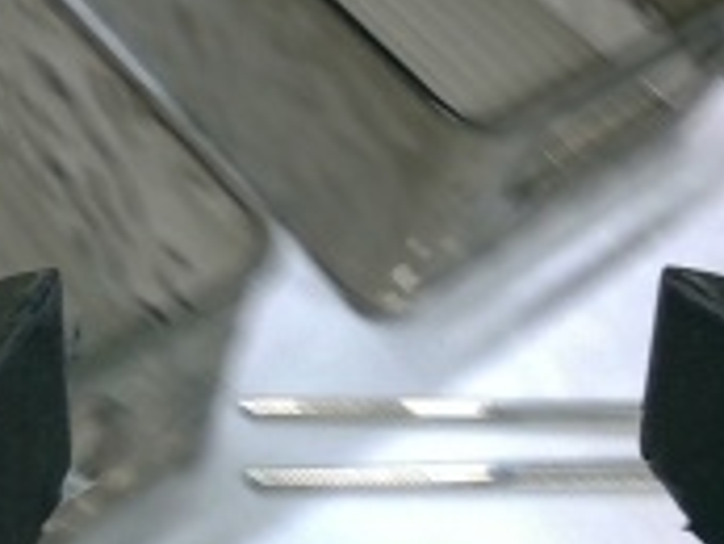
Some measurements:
<question>Estimate how far from the lens the surface at column 290, row 73 is. Use a full sentence.</question>
<answer>In this image, the depth of the surface at column 290, row 73 is roughly 8.5 in.</answer>
<question>What's the camera-distance offset of the surface at column 454, row 52 beyond the surface at column 2, row 10? Use a full sentence.</question>
<answer>Seen from the camera, the surface at column 454, row 52 lies further off than the surface at column 2, row 10 by about 4.5 in.</answer>
<question>Which sits in front relative to the camera, the surface at column 709, row 315 or the surface at column 529, row 458? Use a full sentence.</question>
<answer>Comparing the surface at column 709, row 315 with the surface at column 529, row 458, the nearer to the camera is the surface at column 709, row 315.</answer>
